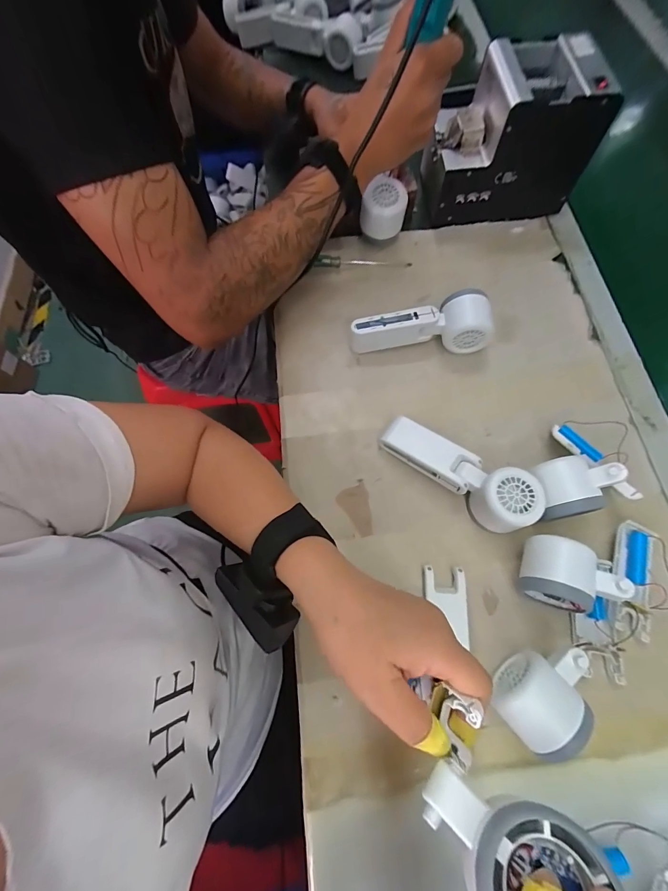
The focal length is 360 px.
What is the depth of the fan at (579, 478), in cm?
36.3
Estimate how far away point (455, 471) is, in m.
0.35
